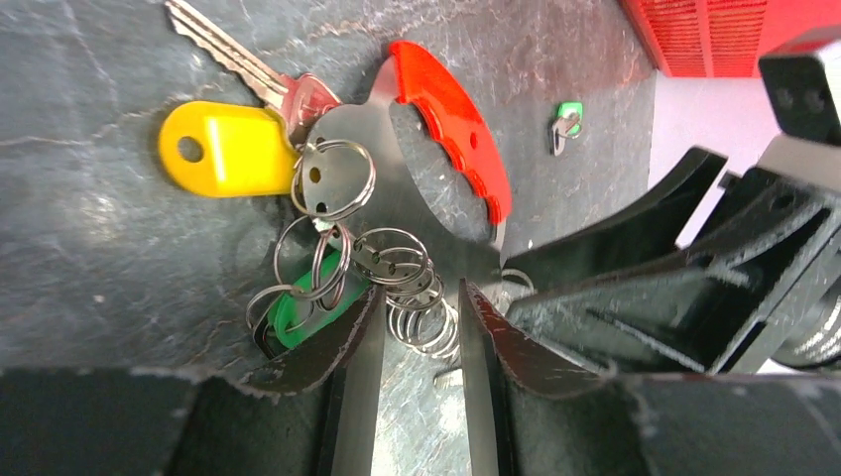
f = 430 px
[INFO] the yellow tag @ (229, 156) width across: 21 mm
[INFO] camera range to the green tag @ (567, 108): 295 mm
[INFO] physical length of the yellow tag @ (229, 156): 30 mm
